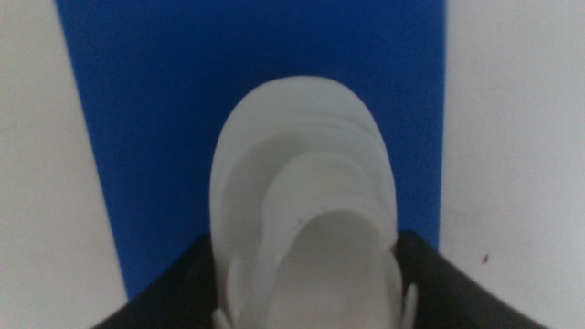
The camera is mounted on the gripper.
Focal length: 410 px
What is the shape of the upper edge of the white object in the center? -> Rounded, like an arch.
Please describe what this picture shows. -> The picture shows a blurry close-up of a smooth, rounded white object in front of a flat blue area with straight sides, bordered by a pale surface, with dark shapes near the bottom.
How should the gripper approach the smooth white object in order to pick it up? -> Gently, from opposite sides.
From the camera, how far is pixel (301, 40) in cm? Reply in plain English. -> In this image, the depth of pixel (301, 40) is roughly 12.3 centimeters.
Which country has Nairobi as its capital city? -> Nairobi is the capital city of Kenya.
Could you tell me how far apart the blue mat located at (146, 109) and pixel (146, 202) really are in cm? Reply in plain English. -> The distance of the blue mat located at (146, 109) from pixel (146, 202) is about 3.1 centimeters.
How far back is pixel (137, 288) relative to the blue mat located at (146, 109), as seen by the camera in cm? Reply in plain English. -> Pixel (137, 288) is more remote from the camera than the blue mat located at (146, 109) by 2.0 centimeters.
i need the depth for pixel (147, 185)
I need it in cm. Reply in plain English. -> Along the camera's viewing axis, pixel (147, 185) is 13.5 centimeters out.
